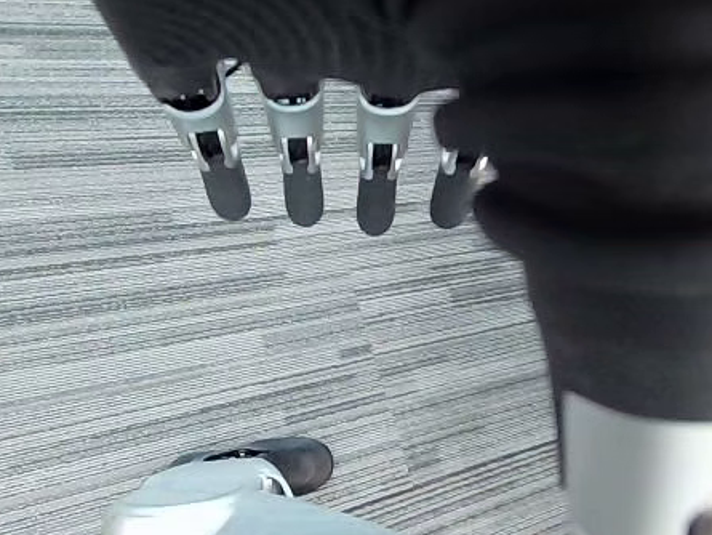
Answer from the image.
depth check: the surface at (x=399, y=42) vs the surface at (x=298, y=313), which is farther surface at (x=298, y=313)
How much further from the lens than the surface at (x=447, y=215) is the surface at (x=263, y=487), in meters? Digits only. 0.071
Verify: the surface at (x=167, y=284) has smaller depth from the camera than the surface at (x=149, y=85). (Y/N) N.
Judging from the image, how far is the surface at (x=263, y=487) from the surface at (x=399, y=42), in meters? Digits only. 0.236
